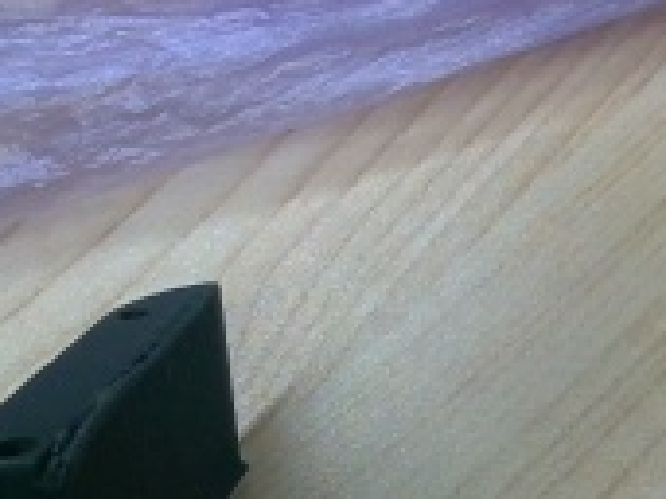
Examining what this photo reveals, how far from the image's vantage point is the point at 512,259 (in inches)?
4.44

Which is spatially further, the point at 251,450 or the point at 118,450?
the point at 251,450

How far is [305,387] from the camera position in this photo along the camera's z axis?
0.108m

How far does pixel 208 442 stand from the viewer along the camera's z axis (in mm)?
83

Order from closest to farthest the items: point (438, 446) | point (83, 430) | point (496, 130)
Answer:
point (83, 430) < point (438, 446) < point (496, 130)

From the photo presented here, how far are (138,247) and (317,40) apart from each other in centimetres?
4.4

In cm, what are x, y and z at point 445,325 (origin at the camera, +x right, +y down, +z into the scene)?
(1.5, 1.0, 10.9)

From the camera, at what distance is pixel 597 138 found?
12.1cm

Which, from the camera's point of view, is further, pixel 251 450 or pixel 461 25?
pixel 461 25

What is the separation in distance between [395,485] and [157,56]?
7.9 centimetres

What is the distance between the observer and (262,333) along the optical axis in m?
0.113

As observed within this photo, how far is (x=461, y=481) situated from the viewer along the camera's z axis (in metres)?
0.098

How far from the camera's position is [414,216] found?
0.390 ft

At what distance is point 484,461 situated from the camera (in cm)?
9.8

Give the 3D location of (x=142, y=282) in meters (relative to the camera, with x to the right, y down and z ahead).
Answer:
(-0.025, 0.005, 0.120)

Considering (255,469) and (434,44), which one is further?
(434,44)

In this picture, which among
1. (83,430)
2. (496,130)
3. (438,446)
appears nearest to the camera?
(83,430)

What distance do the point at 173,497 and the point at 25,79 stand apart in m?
0.087

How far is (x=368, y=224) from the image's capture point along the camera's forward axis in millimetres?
119

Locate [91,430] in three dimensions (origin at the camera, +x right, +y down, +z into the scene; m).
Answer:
(-0.017, 0.013, 0.065)

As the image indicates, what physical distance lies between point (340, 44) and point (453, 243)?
0.041 meters

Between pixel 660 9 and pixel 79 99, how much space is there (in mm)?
91

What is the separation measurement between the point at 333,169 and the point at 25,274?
0.144 ft
